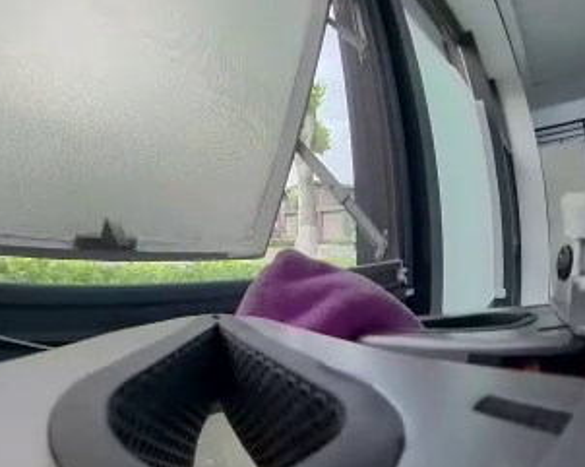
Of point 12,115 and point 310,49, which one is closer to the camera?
point 12,115

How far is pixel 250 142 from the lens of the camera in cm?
59.5

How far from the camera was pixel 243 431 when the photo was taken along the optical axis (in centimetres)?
10.1

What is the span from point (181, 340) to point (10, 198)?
0.47 m

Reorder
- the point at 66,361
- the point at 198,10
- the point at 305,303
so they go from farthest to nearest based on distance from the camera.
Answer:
the point at 198,10 → the point at 305,303 → the point at 66,361

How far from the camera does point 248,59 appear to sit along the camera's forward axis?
20.43 inches

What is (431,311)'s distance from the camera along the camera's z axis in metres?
0.51

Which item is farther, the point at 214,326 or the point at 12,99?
the point at 12,99

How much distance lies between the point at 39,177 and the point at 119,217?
6.17 inches

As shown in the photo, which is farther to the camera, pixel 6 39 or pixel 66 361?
pixel 6 39

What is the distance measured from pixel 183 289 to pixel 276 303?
91 millimetres

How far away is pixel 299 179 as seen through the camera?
2.184ft

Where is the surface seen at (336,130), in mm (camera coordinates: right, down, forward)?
(99, -216, 612)

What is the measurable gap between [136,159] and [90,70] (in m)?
0.17

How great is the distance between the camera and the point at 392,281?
45.8 cm

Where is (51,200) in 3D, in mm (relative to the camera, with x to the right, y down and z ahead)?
(-385, -40, 369)

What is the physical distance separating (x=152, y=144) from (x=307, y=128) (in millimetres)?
348

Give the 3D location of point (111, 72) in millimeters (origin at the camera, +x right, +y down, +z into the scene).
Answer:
(-282, -254, 358)

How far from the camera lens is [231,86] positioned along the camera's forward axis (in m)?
0.52

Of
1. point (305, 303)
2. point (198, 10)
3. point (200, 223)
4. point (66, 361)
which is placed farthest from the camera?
point (200, 223)

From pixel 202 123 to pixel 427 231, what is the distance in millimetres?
443

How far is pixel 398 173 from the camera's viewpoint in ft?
1.63

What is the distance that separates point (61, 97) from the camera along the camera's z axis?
0.32 metres
